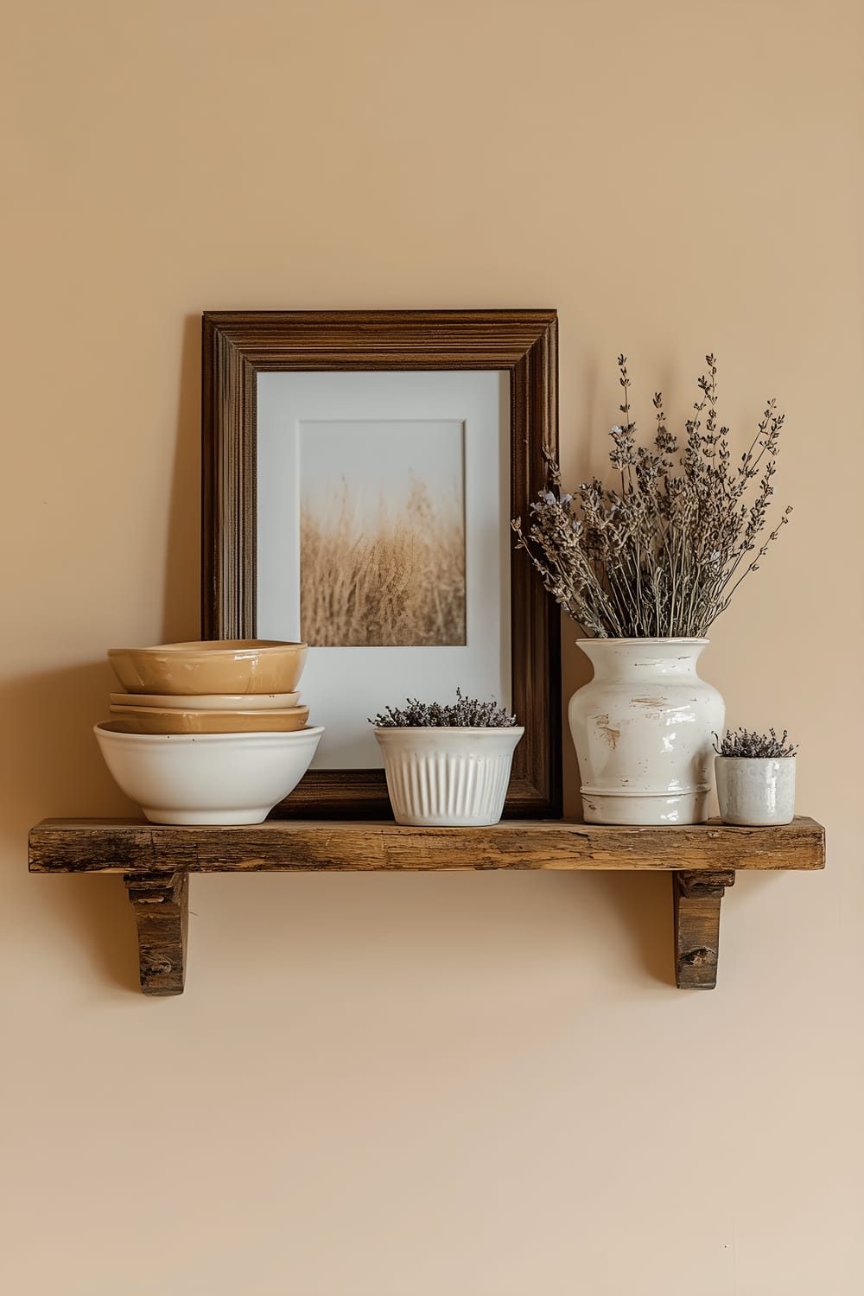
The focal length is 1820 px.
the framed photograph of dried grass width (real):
0.3 metres
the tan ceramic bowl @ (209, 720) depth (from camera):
1.5 metres
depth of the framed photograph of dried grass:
1.6 metres
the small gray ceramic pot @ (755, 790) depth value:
1.5 metres
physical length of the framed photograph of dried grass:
0.5 metres
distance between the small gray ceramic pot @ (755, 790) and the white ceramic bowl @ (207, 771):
0.4 metres
